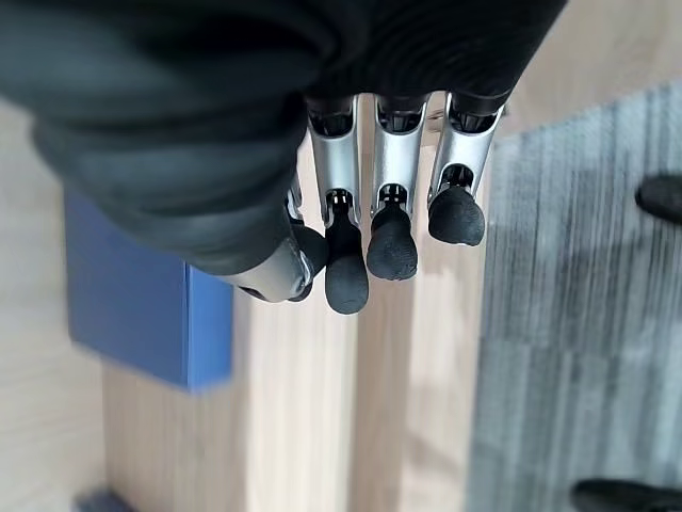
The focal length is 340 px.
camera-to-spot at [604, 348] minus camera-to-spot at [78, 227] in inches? ~7.7 in
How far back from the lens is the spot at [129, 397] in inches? ~16.4 in
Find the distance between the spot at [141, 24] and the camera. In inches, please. ~1.5 in
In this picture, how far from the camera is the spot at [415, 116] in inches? ~4.5 in
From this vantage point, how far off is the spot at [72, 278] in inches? ~13.7 in
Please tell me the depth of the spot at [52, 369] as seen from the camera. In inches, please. ~13.9 in
